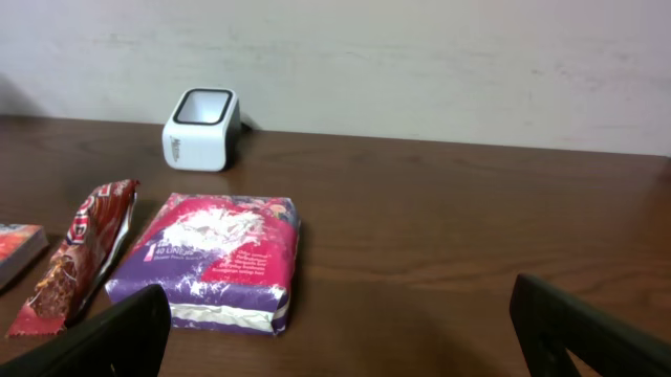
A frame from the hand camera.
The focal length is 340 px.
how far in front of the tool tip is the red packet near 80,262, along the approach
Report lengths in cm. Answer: Roughly 15.2 cm ahead of the tips.
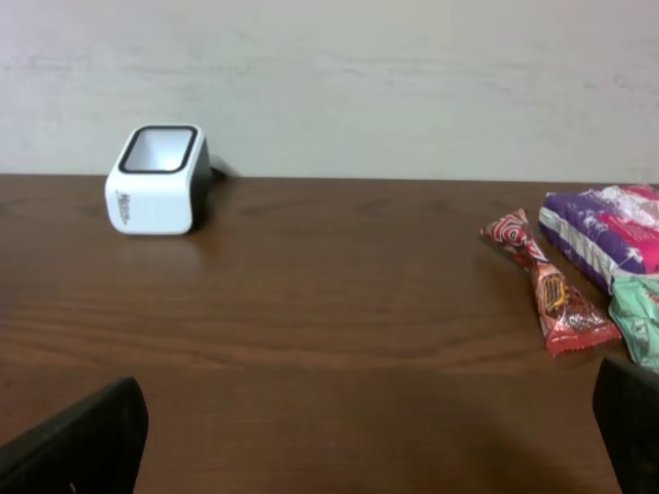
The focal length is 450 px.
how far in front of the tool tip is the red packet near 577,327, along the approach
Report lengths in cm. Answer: Roughly 20.8 cm ahead of the tips.
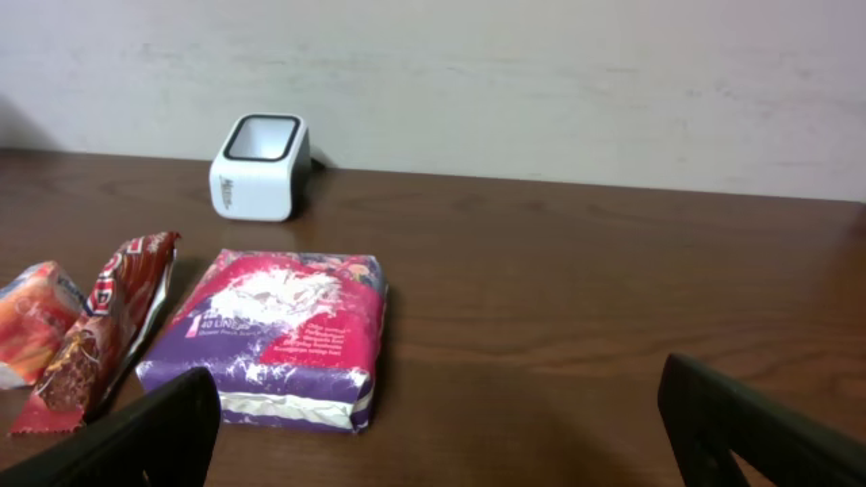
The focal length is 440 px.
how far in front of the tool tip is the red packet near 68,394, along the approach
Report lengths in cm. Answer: Roughly 12.1 cm ahead of the tips.
